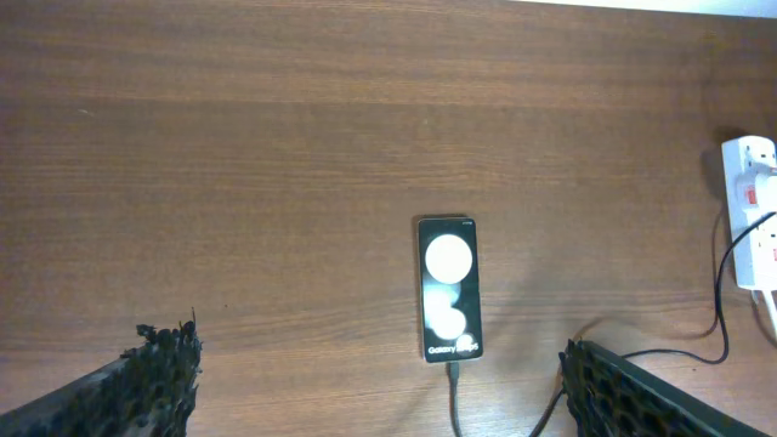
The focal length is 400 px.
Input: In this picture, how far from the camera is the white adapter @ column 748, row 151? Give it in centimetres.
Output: 53.0 cm
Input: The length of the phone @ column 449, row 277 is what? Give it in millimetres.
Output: 165 mm
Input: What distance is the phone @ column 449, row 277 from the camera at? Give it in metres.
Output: 0.461 m
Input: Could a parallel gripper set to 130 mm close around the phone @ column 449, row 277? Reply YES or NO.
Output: YES
